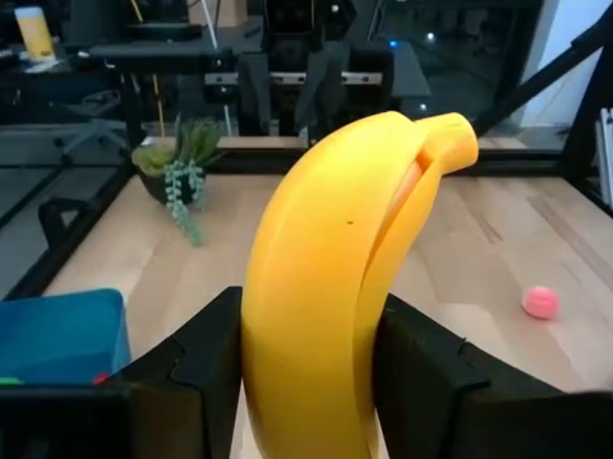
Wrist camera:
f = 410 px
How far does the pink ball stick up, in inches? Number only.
1.0
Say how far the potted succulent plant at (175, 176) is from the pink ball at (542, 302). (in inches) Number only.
17.7
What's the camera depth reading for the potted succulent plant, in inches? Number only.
22.1
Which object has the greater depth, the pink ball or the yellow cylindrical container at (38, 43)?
yellow cylindrical container
